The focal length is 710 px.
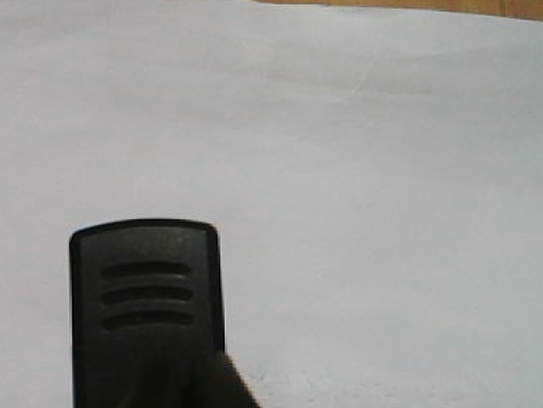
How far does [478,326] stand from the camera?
0.24m

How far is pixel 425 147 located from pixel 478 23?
0.219 feet

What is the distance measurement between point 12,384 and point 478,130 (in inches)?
7.40

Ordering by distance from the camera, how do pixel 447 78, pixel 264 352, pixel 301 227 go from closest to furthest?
1. pixel 264 352
2. pixel 301 227
3. pixel 447 78

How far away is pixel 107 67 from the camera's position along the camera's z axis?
0.28 meters

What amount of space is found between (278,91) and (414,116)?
0.05 metres

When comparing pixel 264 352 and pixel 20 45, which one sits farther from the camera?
pixel 20 45

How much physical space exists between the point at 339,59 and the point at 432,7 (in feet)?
0.16

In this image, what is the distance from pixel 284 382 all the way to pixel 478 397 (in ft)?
0.19

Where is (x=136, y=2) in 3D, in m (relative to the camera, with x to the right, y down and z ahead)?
(-0.058, -0.086, 0.302)

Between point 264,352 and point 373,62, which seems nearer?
point 264,352

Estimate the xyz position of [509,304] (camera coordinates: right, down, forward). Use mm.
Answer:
(76, 33, 242)

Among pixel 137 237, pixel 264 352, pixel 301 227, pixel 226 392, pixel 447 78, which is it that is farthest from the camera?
pixel 447 78

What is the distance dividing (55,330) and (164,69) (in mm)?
114

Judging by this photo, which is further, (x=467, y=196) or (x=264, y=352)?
(x=467, y=196)

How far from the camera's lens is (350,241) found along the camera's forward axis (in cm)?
25.0

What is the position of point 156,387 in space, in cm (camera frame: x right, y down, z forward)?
(-1.6, 2.6, 9.9)

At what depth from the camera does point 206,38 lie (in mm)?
293

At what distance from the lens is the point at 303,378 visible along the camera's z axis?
22.6cm

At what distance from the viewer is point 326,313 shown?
23.7 centimetres

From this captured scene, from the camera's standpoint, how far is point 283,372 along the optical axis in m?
0.23

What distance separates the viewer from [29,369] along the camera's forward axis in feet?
0.73

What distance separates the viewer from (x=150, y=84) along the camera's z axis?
28.0 cm
